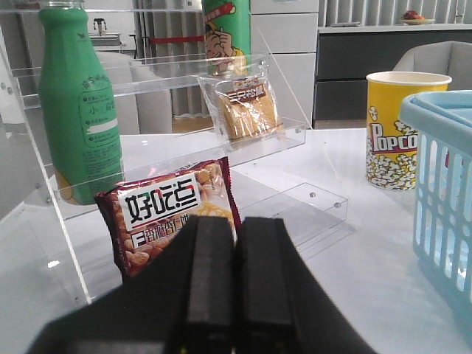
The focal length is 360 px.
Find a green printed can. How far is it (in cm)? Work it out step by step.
Position in the image: (226, 20)
Opposite edges: (205, 29), (250, 27)
Apparent size = sqrt((250 - 205)^2 + (29 - 27)^2) = 45 px
True size: about 6.3 cm
Distance from the camera = focal length * true size / apparent size = 360 * 6.3 / 45 = 50.4 cm
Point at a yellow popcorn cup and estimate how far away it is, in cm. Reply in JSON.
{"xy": [392, 140], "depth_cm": 56.2}
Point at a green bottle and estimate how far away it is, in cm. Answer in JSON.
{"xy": [76, 94], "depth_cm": 32.2}
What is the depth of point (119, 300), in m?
0.071
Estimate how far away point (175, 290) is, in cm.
7.7
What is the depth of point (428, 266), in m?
0.389
